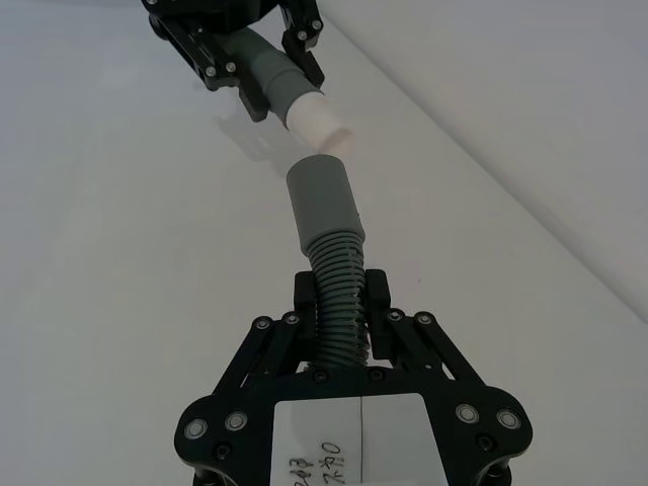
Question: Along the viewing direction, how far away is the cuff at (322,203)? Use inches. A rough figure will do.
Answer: The depth is 7in.

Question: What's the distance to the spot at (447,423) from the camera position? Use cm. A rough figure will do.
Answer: Roughly 10cm from the viewpoint.

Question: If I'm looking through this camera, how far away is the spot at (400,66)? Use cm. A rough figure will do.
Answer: About 42cm from the camera.

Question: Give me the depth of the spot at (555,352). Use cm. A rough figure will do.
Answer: 26cm or so.

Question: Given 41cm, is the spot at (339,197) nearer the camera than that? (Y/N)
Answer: Y.

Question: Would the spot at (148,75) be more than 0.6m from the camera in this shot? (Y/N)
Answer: N.

